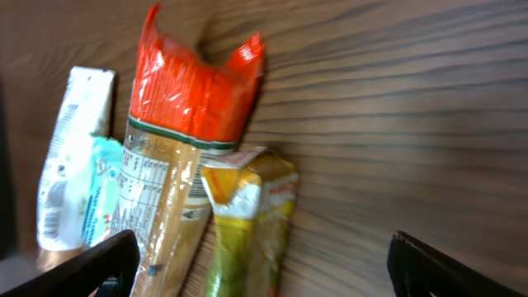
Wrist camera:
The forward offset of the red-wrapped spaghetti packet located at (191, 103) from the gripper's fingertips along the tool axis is 3.2 inches.
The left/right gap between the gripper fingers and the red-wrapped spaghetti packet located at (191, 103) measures 1.6 inches left.
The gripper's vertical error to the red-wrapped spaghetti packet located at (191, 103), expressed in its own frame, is 1.2 inches up.
